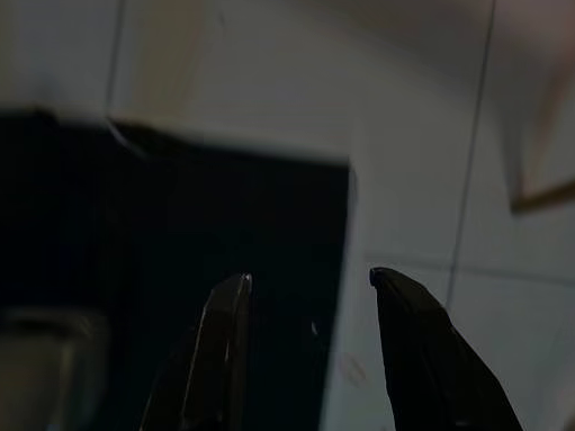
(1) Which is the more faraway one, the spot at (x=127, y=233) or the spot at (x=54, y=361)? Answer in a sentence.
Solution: Comparing the spot at (x=127, y=233) with the spot at (x=54, y=361), the object at greater depth is the spot at (x=127, y=233).
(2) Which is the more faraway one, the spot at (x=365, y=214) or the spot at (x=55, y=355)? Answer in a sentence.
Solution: Comparing the spot at (x=365, y=214) with the spot at (x=55, y=355), the object at greater depth is the spot at (x=365, y=214).
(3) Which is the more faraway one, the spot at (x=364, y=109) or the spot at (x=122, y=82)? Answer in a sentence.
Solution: Comparing the spot at (x=364, y=109) with the spot at (x=122, y=82), the object at greater depth is the spot at (x=364, y=109).
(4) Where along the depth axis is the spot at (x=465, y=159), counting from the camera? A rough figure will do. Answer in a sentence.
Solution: The camera is separated from the spot at (x=465, y=159) by 0.72 metres.
